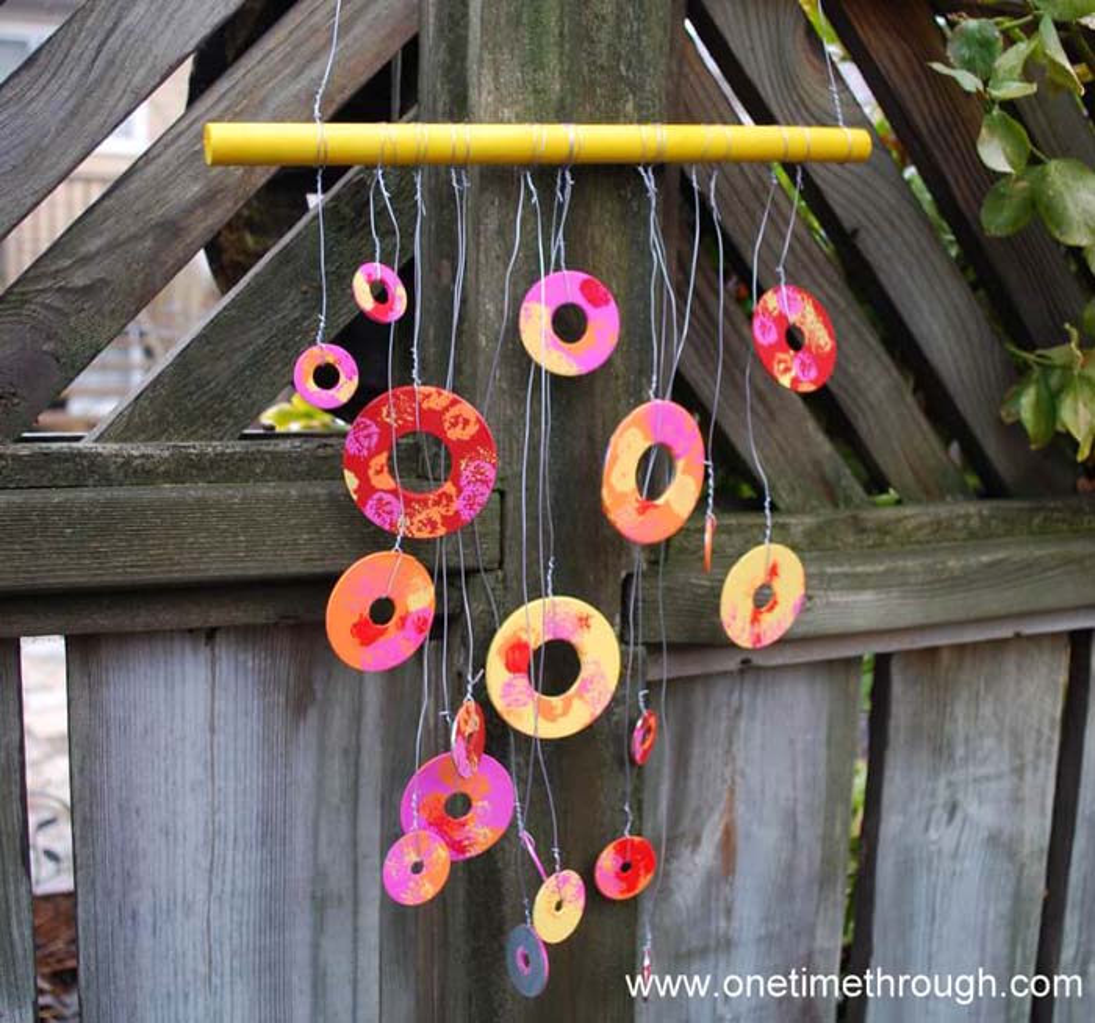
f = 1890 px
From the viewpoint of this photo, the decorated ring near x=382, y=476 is 24.0 inches away.
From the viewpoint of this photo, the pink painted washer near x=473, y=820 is 24.9 inches away.
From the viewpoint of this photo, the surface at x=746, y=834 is 30.4 inches away.
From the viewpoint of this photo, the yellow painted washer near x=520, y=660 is 24.8 inches away.
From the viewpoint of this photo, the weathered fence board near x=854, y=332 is 29.5 inches away.
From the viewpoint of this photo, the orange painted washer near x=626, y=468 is 24.5 inches away.
